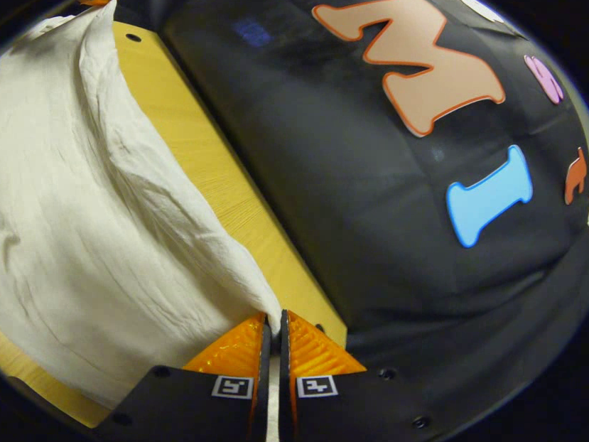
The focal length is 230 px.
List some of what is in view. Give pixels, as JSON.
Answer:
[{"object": "trousers", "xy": [61, 205]}]

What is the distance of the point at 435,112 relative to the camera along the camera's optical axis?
29.7cm

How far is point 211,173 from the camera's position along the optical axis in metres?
0.355

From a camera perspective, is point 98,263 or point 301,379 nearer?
point 301,379

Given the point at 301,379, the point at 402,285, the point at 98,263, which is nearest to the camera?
the point at 301,379

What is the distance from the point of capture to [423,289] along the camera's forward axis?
46.0 centimetres

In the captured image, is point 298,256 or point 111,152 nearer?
point 111,152

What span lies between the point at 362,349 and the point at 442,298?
0.279 metres

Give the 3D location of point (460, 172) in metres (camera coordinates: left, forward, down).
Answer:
(-0.318, 0.337, -0.101)

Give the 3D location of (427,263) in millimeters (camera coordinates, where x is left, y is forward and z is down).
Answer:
(-290, 427, 105)

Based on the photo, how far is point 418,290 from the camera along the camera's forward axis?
1.514ft

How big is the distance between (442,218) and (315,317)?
339 millimetres

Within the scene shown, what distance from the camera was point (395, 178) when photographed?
1.219 feet

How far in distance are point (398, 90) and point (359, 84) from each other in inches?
2.86

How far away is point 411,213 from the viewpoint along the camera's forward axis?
39.0 cm

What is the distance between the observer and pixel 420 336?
55.3 centimetres

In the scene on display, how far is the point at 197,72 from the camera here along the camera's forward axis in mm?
375

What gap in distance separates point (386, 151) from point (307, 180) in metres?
0.159
